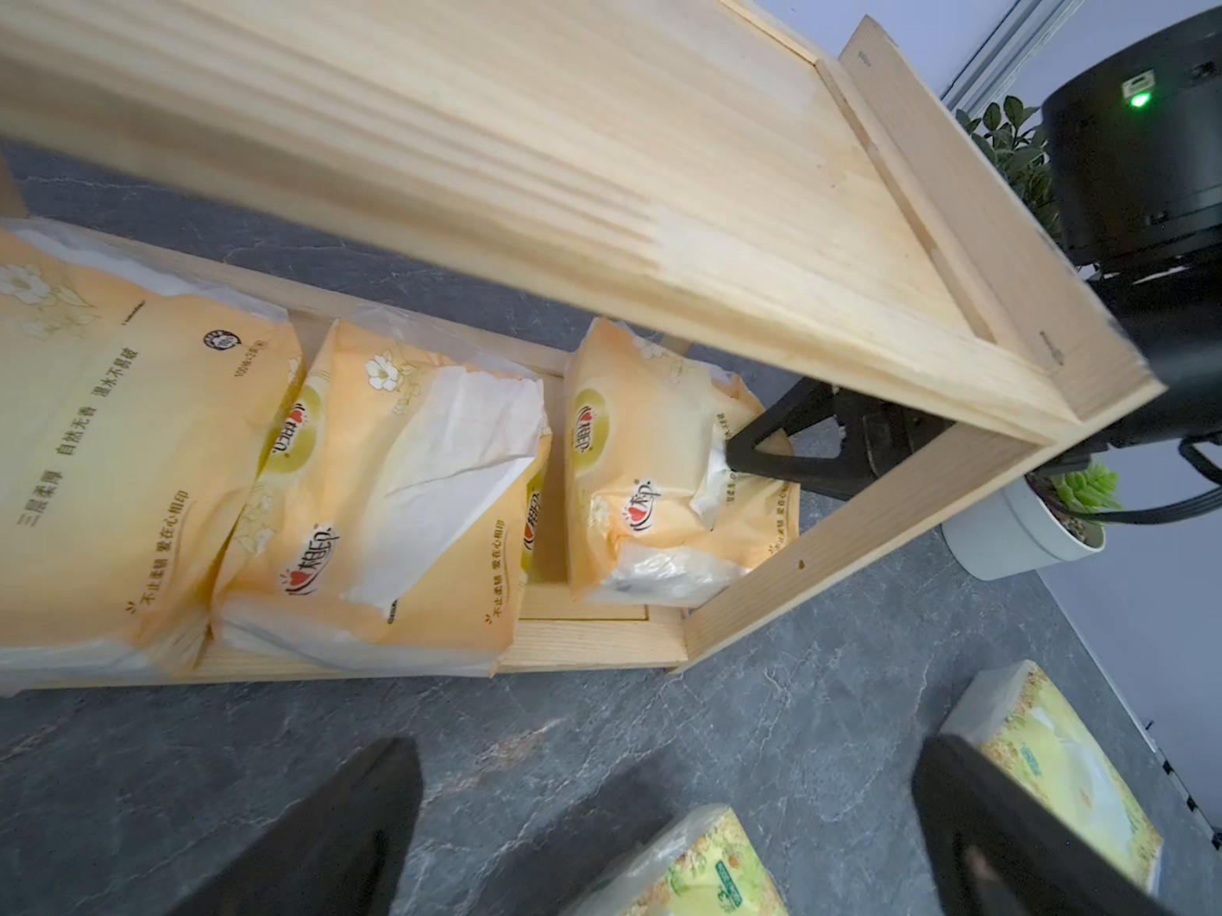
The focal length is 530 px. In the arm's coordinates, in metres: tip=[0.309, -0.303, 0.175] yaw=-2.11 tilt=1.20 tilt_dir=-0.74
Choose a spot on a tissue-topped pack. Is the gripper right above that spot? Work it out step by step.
Tissue-topped pack: at (381, 544)
Going straight down, the gripper lands at: (468, 848)
Gap right in the image ~ -0.061 m
Gap up in the image ~ 0.072 m
Image right, in the arm's axes = (cos(yaw), sin(yaw)) = (cos(-2.11), sin(-2.11)) = (-0.513, -0.858)
Image up, in the arm's axes = (-sin(yaw), cos(yaw)) = (0.858, -0.513)
Move = gap right * image right + gap up * image up = -0.061 * (-0.513, -0.858) + 0.072 * (0.858, -0.513) = (0.093, 0.015) m
New position = tip + move = (0.309, -0.303) + (0.093, 0.015) = (0.402, -0.288) m
Length of the move = sqrt(0.093**2 + 0.015**2) = 0.094 m
Lined up (within 0.02 m)? 0.094 >= 0.02, so no
